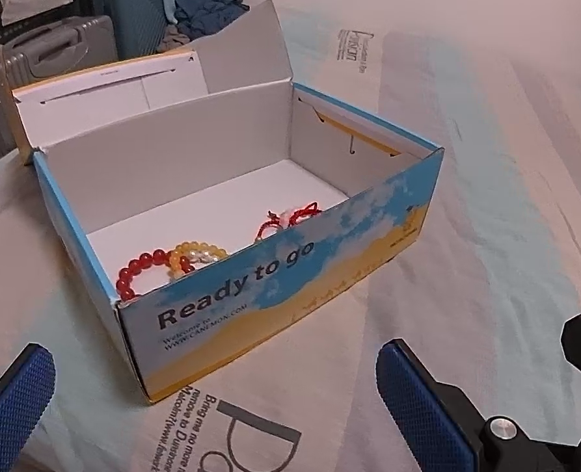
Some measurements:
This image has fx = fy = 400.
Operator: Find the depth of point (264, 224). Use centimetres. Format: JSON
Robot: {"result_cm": 43.9}
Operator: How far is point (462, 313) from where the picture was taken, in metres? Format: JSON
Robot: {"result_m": 0.383}
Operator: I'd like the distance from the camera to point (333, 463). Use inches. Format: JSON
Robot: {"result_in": 10.2}
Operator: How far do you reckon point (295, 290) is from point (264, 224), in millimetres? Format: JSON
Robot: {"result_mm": 140}
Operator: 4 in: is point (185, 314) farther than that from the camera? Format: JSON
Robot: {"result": true}
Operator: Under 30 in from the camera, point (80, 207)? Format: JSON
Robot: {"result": true}
